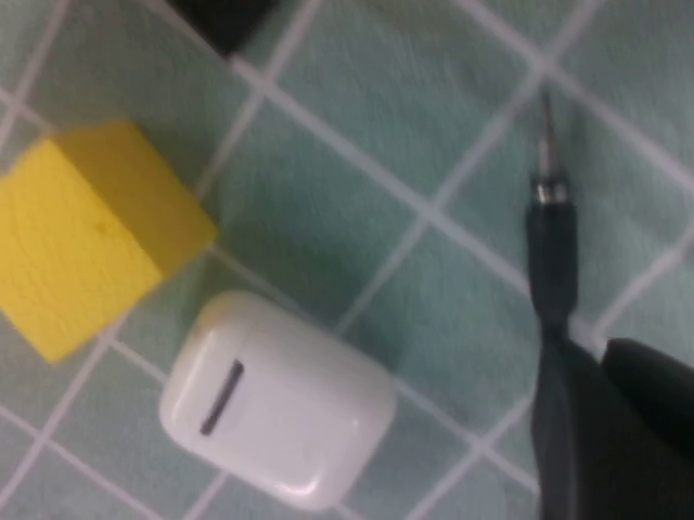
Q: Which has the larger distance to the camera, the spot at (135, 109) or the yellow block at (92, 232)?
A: spot at (135, 109)
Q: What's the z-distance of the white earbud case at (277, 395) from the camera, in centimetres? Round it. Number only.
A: 17
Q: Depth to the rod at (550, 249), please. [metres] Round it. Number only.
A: 0.17
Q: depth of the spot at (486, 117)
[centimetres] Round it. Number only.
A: 17
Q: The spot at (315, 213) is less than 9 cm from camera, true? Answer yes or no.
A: No.
